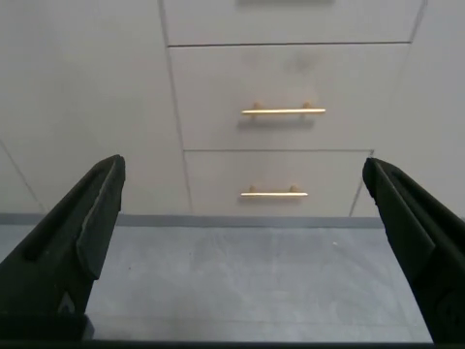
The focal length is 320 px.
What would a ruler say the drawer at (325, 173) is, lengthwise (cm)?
approx. 38.5 cm

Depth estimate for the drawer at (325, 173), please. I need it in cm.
approx. 69.6 cm

